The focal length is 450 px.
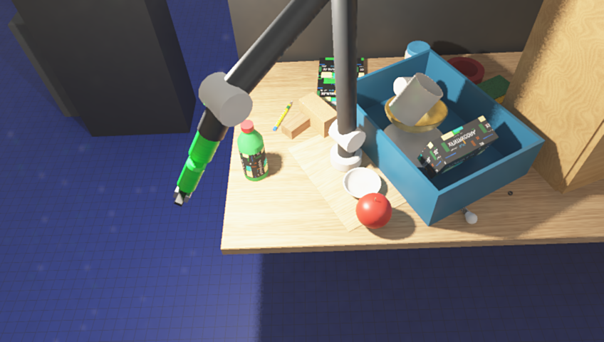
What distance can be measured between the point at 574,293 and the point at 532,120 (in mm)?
803

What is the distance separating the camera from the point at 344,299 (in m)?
1.538

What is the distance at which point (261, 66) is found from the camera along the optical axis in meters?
0.687

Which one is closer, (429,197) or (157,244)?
(429,197)

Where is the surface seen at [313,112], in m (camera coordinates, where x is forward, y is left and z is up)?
(1.167, -0.031, 0.154)

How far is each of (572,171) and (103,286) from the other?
1.513m

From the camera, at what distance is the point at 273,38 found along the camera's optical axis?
0.687 m

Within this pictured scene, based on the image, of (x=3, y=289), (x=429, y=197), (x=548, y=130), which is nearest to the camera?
(x=429, y=197)

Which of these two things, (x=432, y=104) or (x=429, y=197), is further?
(x=432, y=104)

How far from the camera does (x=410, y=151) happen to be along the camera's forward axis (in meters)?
1.142

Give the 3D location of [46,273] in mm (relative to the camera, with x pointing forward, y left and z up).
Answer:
(1650, 945, -381)

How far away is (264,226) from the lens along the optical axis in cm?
102.6

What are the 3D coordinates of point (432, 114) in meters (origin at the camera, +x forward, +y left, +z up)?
(1.171, -0.343, 0.149)

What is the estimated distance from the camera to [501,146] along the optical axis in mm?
1115

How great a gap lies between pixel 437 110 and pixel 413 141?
0.334ft

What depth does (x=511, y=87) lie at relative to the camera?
1085mm

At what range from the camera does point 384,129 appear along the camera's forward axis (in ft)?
3.832

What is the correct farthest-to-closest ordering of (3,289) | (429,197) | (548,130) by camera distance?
(3,289), (548,130), (429,197)

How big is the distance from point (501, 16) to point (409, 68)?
13.67 inches

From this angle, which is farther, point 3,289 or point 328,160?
point 3,289

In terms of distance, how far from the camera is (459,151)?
1.002 m

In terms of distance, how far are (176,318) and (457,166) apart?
105.0 cm

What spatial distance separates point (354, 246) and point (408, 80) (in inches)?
17.62
